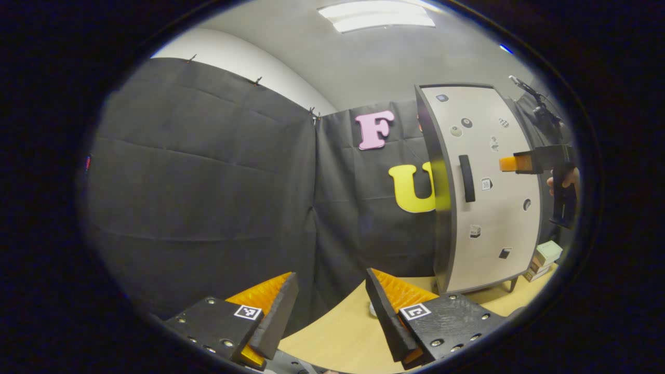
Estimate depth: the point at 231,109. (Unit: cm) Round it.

74 cm.

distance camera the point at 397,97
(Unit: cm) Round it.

230 cm.

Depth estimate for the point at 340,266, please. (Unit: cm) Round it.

99 cm.

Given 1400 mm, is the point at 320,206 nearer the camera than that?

Yes.

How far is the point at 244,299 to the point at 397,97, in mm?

3159 mm.

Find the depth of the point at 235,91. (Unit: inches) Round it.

29 in.

